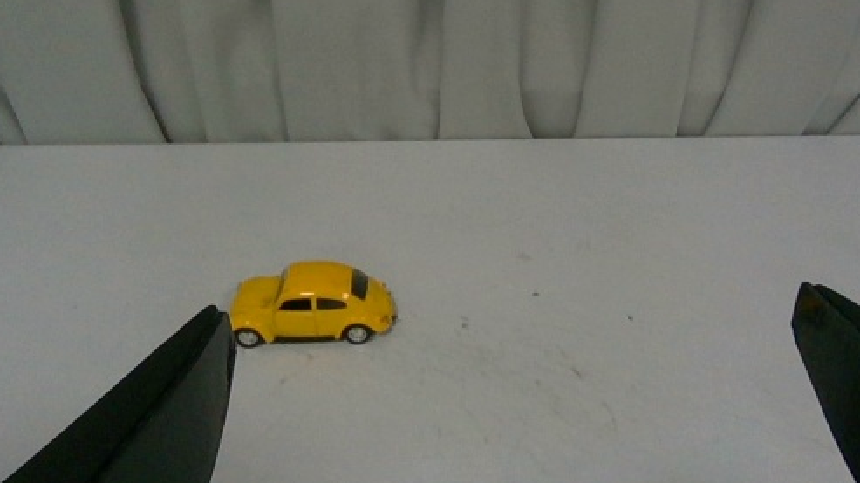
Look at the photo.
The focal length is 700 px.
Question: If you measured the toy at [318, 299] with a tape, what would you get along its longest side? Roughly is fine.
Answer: 9 centimetres end to end.

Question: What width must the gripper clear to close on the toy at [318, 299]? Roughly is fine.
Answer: Something like 4 centimetres.

